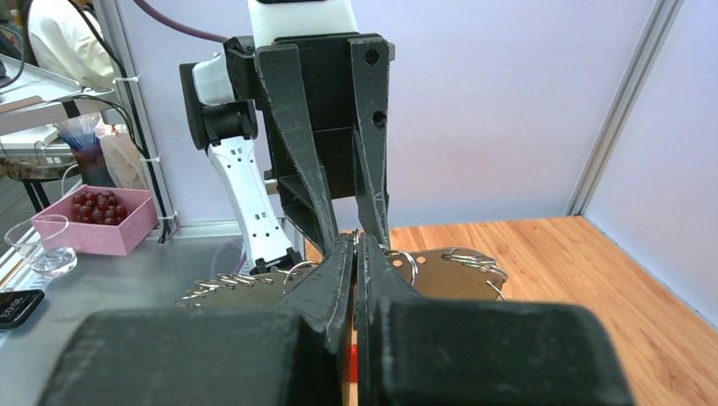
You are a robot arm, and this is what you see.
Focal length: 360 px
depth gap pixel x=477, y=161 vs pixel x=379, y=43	674 mm
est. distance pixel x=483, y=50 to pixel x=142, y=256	803 mm
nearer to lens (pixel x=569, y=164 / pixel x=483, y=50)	pixel x=483, y=50
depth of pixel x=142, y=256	730 mm
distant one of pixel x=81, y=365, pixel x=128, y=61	pixel x=128, y=61
